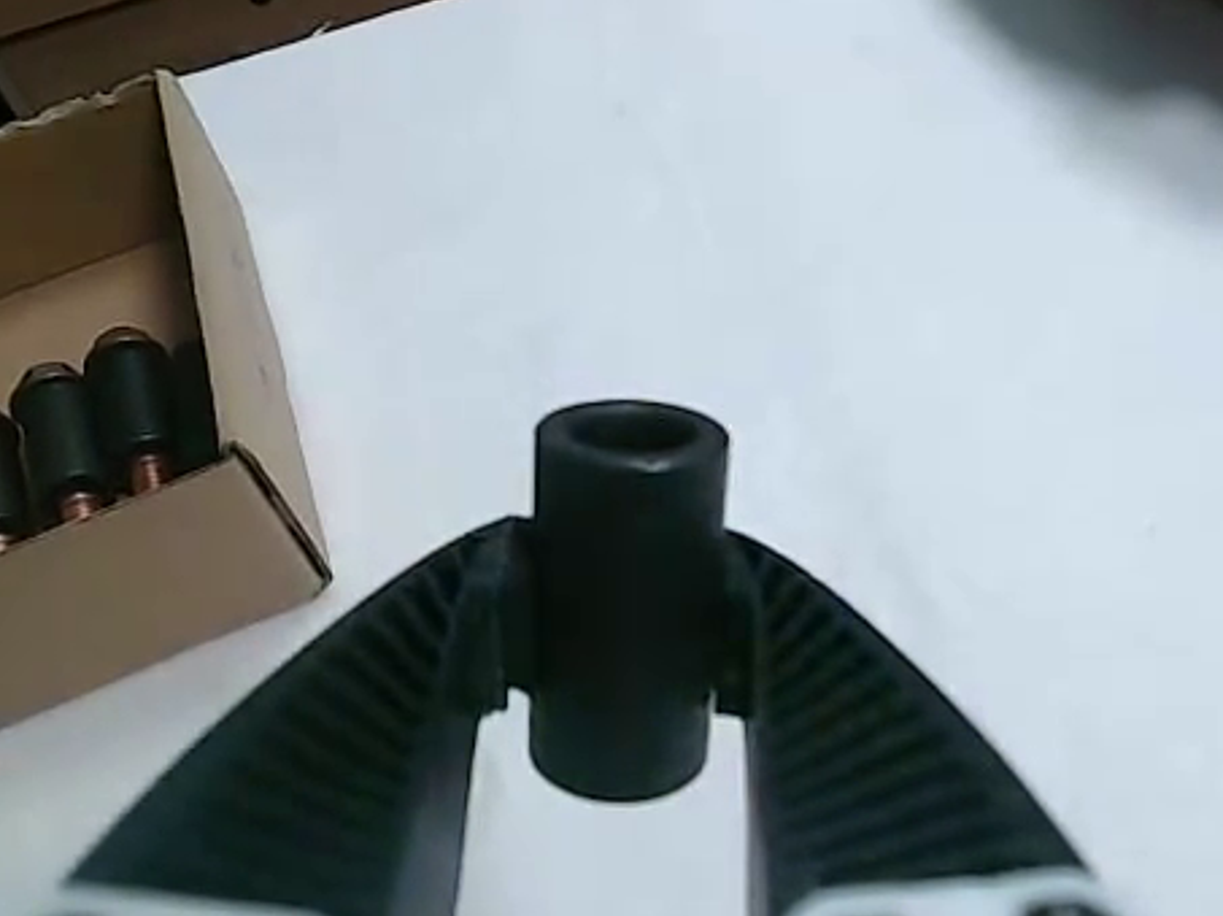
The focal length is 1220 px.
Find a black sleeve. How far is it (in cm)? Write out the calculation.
Pixel: (627, 628)
Edges: (619, 802), (644, 400)
Span in the image = √((644 − 619)² + (802 − 400)²) = 403 px
Real span ≈ 4.4 cm
Distance from the camera = focal length × real span ÷ span in the image = 1220 × 4.4 ÷ 403 = 13.3 cm
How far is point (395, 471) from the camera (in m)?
0.289
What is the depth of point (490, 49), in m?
0.393
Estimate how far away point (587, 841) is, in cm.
22.6
